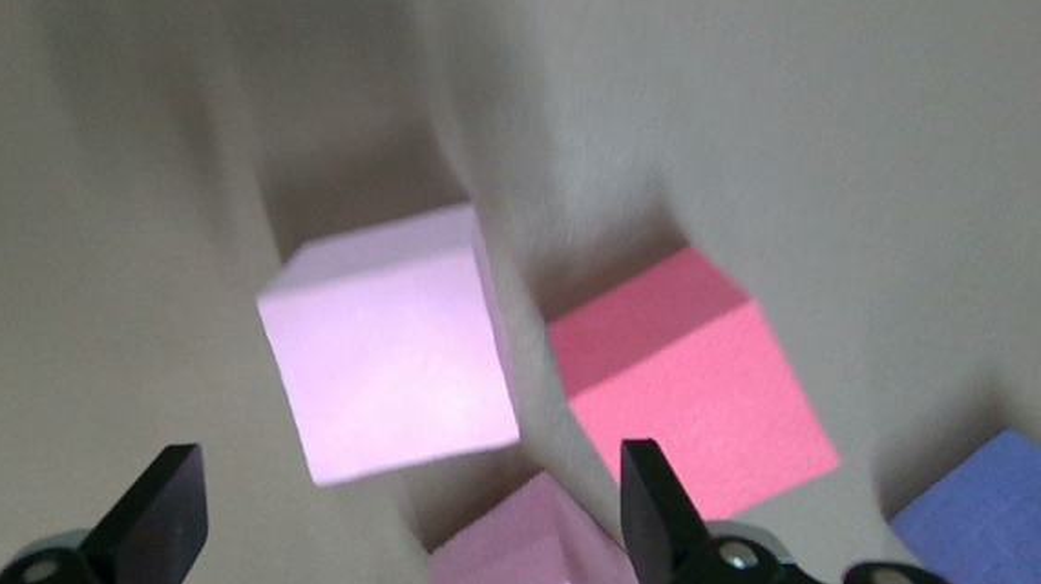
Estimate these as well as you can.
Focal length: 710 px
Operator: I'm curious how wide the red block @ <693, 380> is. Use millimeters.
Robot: 59
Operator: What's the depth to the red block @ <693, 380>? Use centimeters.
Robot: 20
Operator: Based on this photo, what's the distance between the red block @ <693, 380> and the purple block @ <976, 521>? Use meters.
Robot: 0.14
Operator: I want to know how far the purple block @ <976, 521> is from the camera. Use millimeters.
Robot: 247
